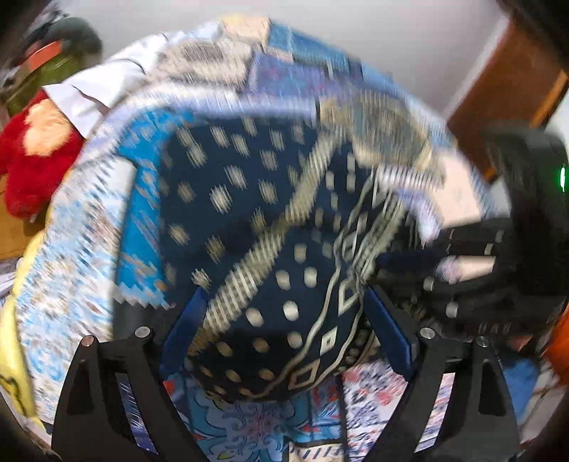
Prompt: What distance is the spot at 403,163 from the camera at?
Response: 28.6 cm

Prompt: Compare the depth of the spot at 339,383 and the spot at 238,358; which is closer to the camera?
Response: the spot at 238,358

Prompt: Find the distance between the spot at 190,126 and the camera.
Response: 14.7 cm

Prompt: Quick one: the spot at 133,223 or the spot at 325,111, which is farther out from the camera?
Response: the spot at 325,111

Prompt: Where along the depth axis is the spot at 351,264, counting from the camera?
Response: 15.5 cm

